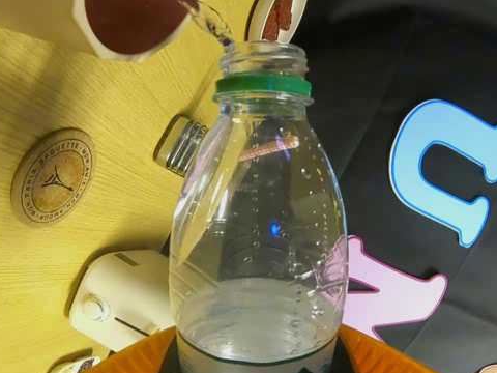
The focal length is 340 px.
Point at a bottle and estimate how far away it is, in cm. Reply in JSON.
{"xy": [259, 246], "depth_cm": 9.5}
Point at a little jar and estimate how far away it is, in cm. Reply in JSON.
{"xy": [179, 145], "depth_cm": 41.1}
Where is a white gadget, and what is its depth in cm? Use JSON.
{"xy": [122, 296], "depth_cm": 33.2}
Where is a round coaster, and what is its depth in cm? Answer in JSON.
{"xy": [54, 177], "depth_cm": 24.3}
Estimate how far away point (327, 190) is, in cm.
10.3
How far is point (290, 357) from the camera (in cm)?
9.4
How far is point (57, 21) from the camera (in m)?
0.069
